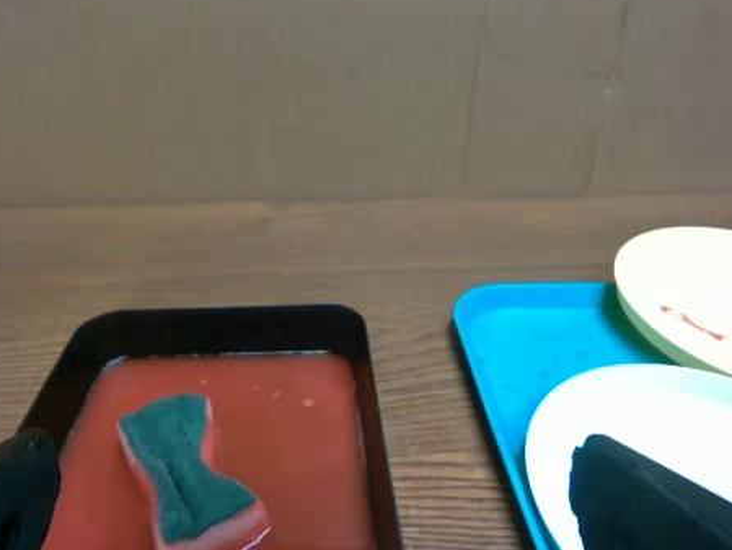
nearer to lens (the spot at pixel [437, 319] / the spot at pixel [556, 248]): The spot at pixel [437, 319]
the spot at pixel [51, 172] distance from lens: 585 millimeters
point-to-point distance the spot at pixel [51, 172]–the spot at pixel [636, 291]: 609 millimeters
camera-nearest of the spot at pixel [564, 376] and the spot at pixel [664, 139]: The spot at pixel [564, 376]
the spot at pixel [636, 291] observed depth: 415 millimeters
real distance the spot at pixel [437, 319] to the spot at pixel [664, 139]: 395 millimeters
